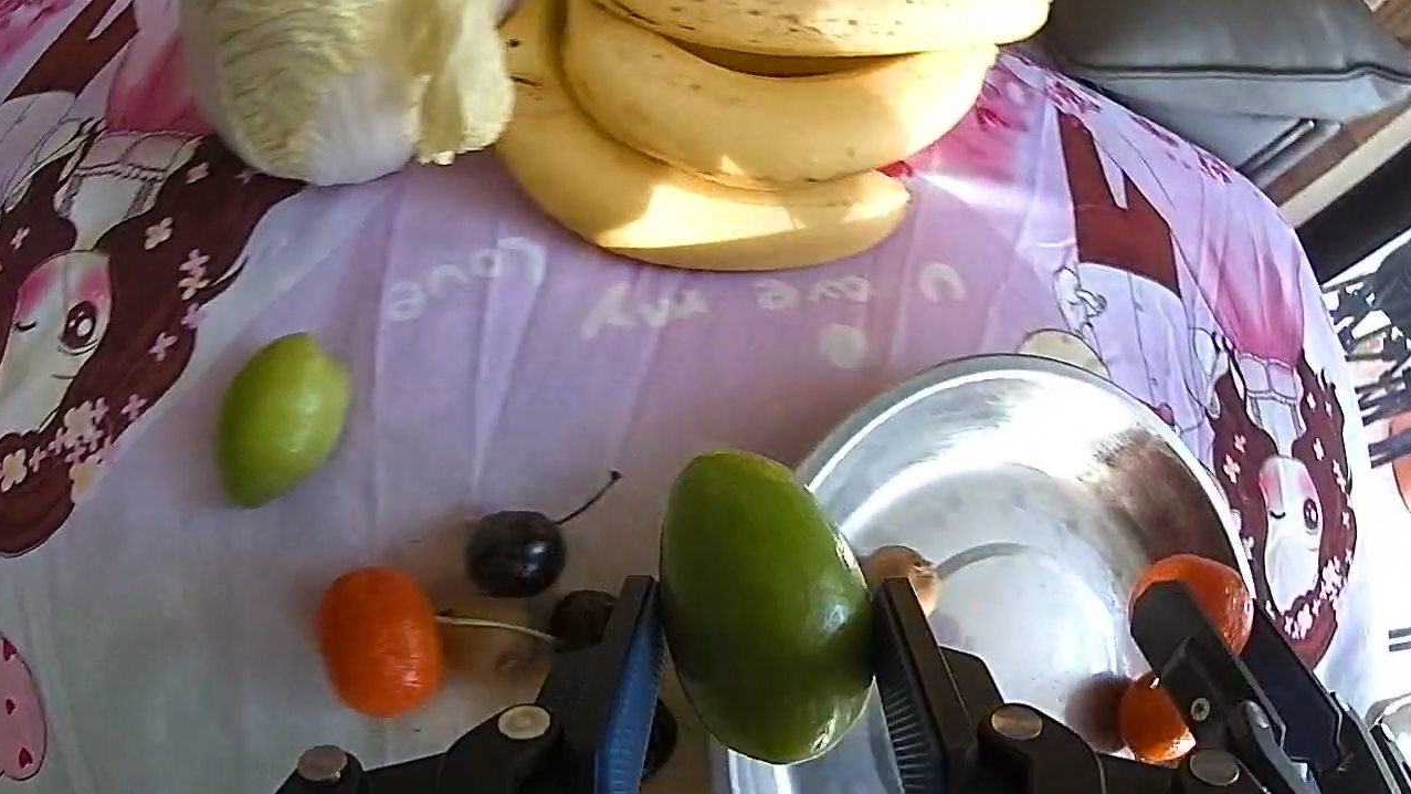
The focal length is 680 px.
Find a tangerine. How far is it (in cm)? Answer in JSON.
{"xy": [378, 640], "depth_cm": 14.4}
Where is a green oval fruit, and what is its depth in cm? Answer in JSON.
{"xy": [765, 604], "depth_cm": 10.4}
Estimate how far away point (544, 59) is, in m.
0.19
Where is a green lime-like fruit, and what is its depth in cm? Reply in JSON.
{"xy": [280, 418], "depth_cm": 15.5}
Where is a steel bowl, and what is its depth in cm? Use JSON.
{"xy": [986, 460], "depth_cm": 24.0}
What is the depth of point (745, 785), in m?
0.16
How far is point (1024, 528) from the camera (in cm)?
24.1
